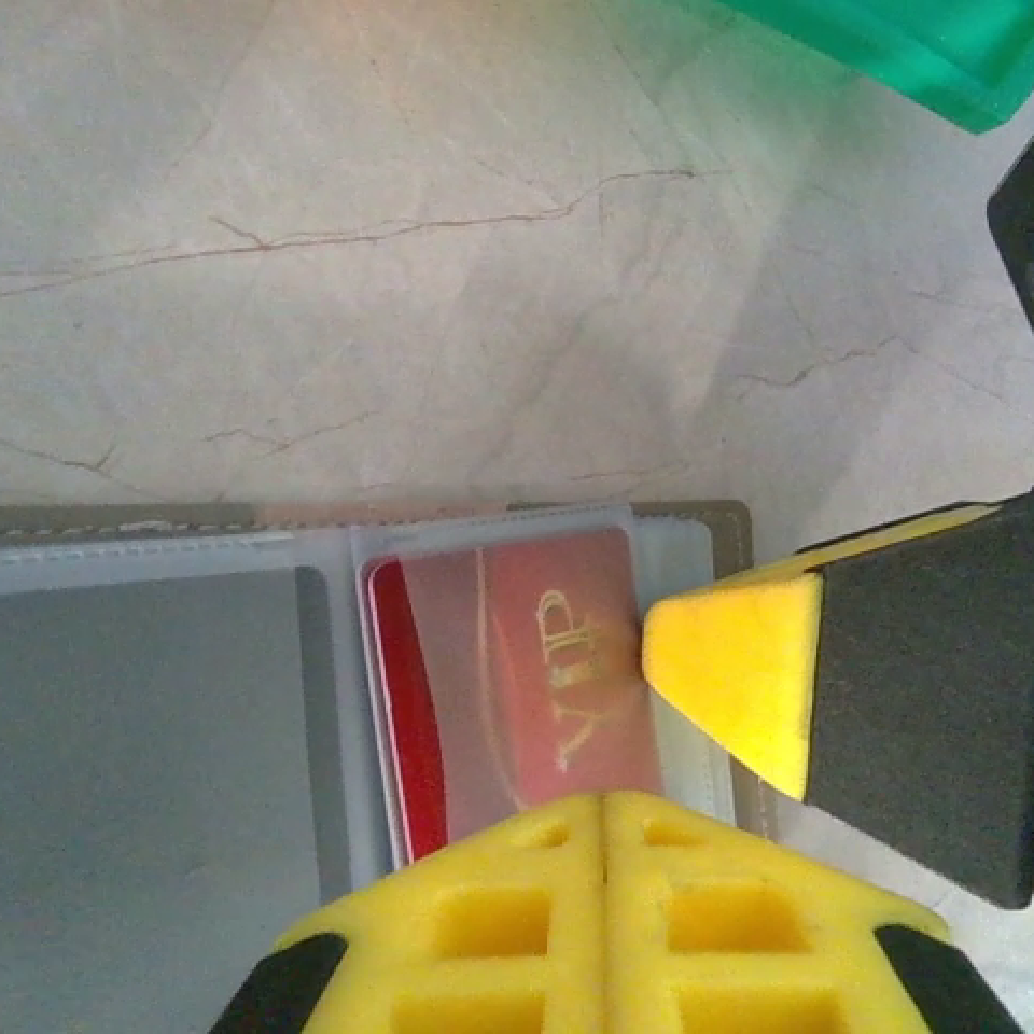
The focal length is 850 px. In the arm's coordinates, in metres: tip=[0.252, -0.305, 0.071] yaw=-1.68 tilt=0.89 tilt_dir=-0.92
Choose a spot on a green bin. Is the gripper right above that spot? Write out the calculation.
Green bin: pixel (912, 44)
Where the gripper would land: (416, 785)
Gap right in the picture ≈ 0.097 m
Gap up in the picture ≈ 0.144 m
Picture right, in the arm's axes = (cos(yaw), sin(yaw)) = (cos(-1.68), sin(-1.68)) = (-0.109, -0.994)
Picture up, in the arm's axes = (-sin(yaw), cos(yaw)) = (0.994, -0.109)
Move = gap right × picture right + gap up × picture up = 0.097 × (-0.109, -0.994) + 0.144 × (0.994, -0.109) = (0.133, -0.112) m
Goal = tip + move = (0.252, -0.305) + (0.133, -0.112) = (0.385, -0.417) m
Distance to move = √(0.133² + (-0.112)²) = 0.174 m
Lined up (within 0.02 m)? 0.174 ≥ 0.02, so no
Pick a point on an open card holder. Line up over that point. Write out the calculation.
Open card holder: pixel (117, 735)
Where the gripper would land: (416, 785)
Gap right in the picture ≈ -0.039 m
Gap up in the picture ≈ 0.011 m
Picture right, in the arm's axes = (cos(yaw), sin(yaw)) = (cos(-1.68), sin(-1.68)) = (-0.109, -0.994)
Picture up, in the arm's axes = (-sin(yaw), cos(yaw)) = (0.994, -0.109)
Move = gap right × picture right + gap up × picture up = -0.039 × (-0.109, -0.994) + 0.011 × (0.994, -0.109) = (0.015, 0.038) m
Goal = tip + move = (0.252, -0.305) + (0.015, 0.038) = (0.267, -0.267) m
Distance to move = √(0.015² + 0.038²) = 0.041 m
Already lined up (within 0.02 m)? 0.041 ≥ 0.02, so no
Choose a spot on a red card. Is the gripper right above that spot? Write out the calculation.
Red card: pixel (513, 690)
Where the gripper would land: (416, 785)
Gap right in the picture ≈ 0.017 m
Gap up in the picture ≈ 0.013 m
Picture right, in the arm's axes = (cos(yaw), sin(yaw)) = (cos(-1.68), sin(-1.68)) = (-0.109, -0.994)
Picture up, in the arm's axes = (-sin(yaw), cos(yaw)) = (0.994, -0.109)
Move = gap right × picture right + gap up × picture up = 0.017 × (-0.109, -0.994) + 0.013 × (0.994, -0.109) = (0.011, -0.018) m
Goal = tip + move = (0.252, -0.305) + (0.011, -0.018) = (0.263, -0.323) m
Distance to move = √(0.011² + (-0.018)²) = 0.021 m
Lined up (within 0.02 m)? 0.021 ≥ 0.02, so no
